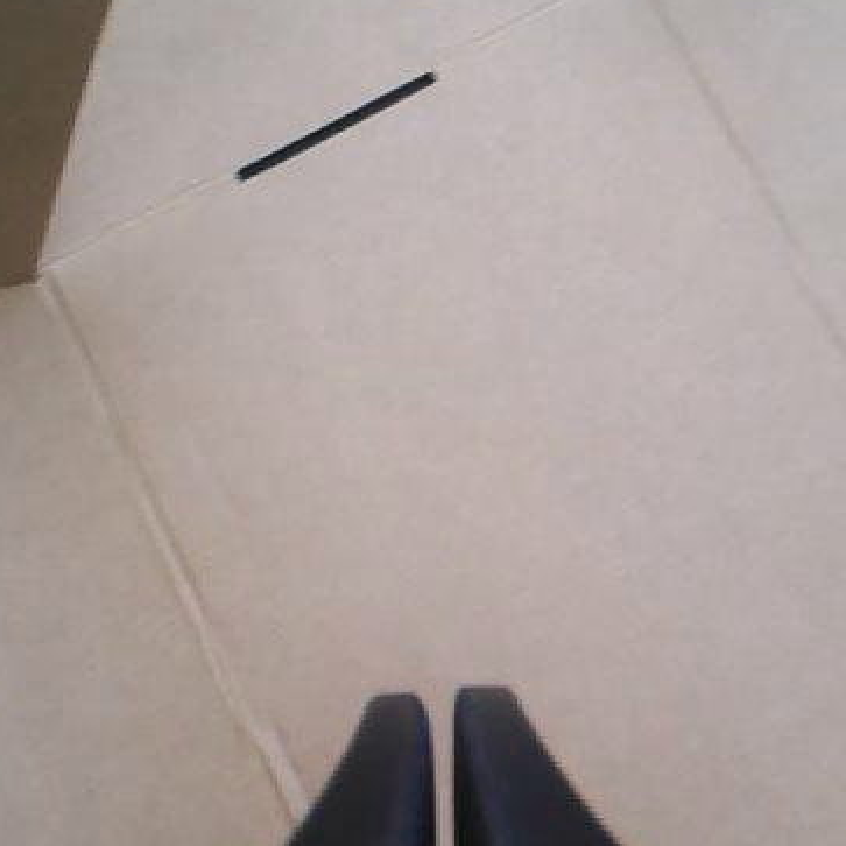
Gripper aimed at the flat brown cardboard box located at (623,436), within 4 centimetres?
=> no
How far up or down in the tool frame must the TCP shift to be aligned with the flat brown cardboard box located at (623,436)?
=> down: 2.6 centimetres
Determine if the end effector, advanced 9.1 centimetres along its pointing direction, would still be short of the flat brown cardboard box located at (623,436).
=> yes
